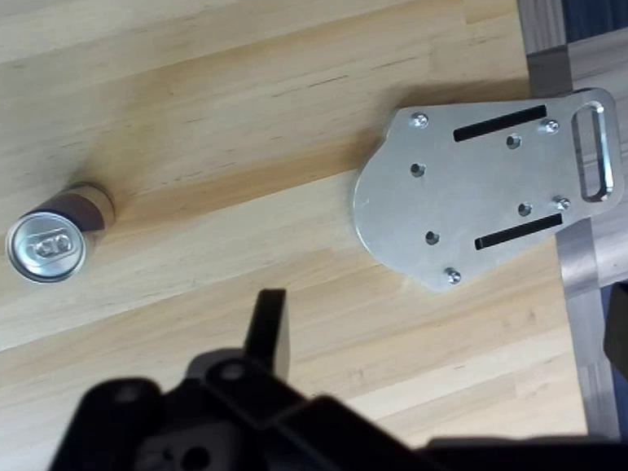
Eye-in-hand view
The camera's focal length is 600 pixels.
**Question:** Suppose the silver metal plate near (x=462, y=200) moved straight down the image without any sideways drift. Would it end up in the right half of the frame? Return JSON.
**Answer:** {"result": "yes"}

**Question:** In normalised coordinates running from -1 at the right edge to +1 at the left edge, is the silver metal plate near (x=462, y=200)'s horizontal coordinate negative or positive? Return JSON.
**Answer:** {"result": "negative"}

